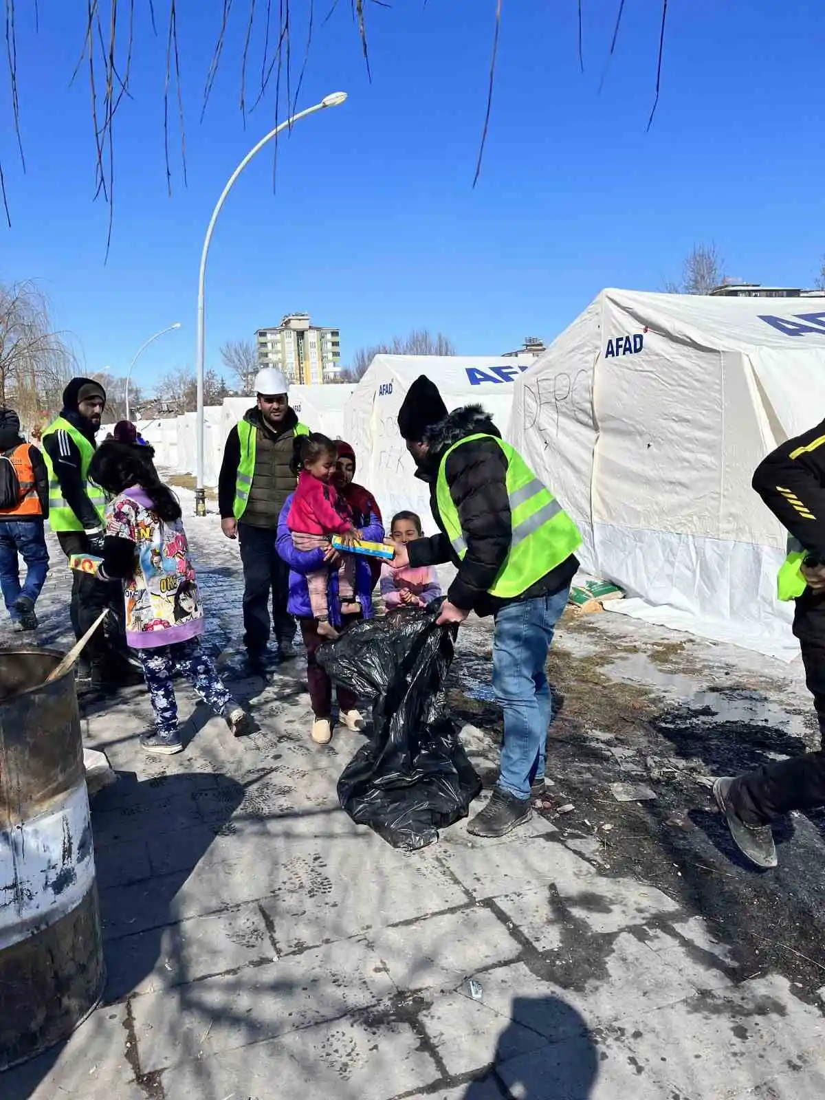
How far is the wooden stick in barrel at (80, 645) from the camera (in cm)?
221.9
